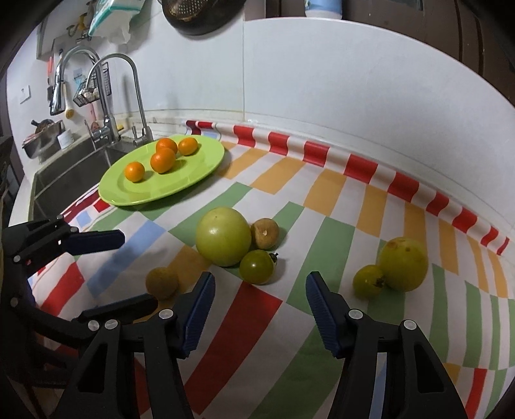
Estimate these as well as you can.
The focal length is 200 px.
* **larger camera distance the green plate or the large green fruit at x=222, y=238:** the green plate
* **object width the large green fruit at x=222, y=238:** 46mm
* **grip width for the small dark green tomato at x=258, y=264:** 27mm
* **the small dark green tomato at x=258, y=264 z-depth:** 146mm
